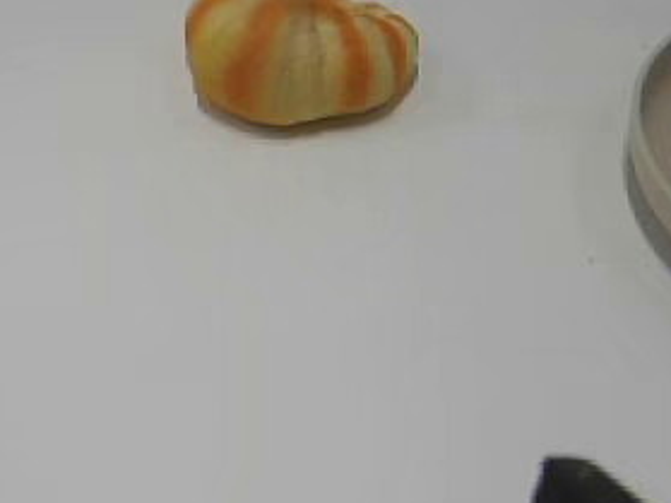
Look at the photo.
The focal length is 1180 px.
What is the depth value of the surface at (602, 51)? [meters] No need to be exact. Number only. 0.60
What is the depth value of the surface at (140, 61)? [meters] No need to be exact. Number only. 0.58
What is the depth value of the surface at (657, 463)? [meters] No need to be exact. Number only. 0.43
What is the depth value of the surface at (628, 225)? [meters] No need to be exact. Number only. 0.52
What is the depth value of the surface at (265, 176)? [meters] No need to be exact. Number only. 0.52
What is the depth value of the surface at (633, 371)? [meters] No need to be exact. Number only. 0.46
